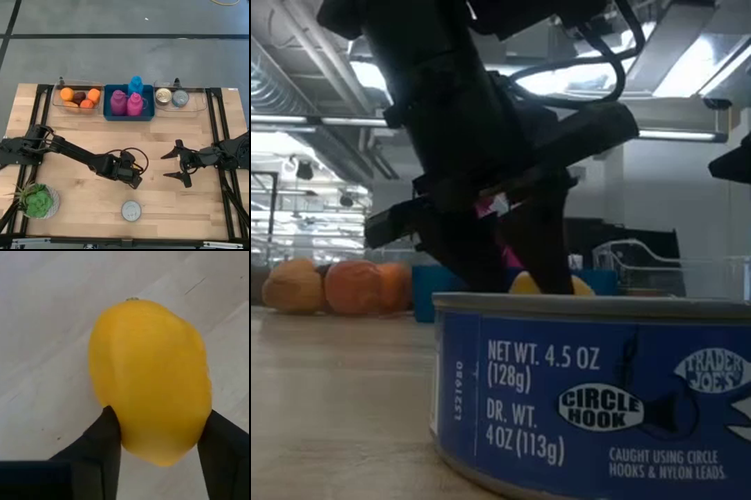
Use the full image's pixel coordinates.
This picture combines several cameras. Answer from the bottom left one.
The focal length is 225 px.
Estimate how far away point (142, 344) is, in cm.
9.4
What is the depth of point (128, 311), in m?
0.097
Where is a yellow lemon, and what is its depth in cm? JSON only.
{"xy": [148, 379], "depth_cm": 9.2}
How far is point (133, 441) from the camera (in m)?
0.097
